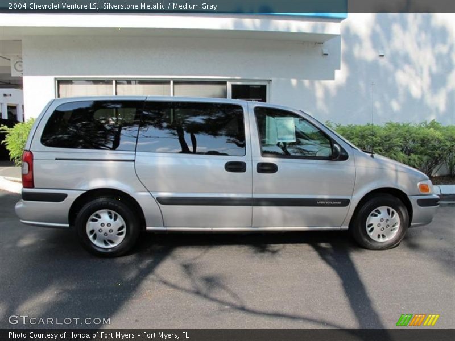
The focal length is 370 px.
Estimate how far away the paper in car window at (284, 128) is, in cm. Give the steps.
Edge pixels: (285, 117), (285, 142)
Actual size ≈ 30.8 cm
Size in the image = 142 − 117 = 25 px
Depth = focal length × actual size / size in the image = 370 × 30.8 / 25 = 455.8 cm
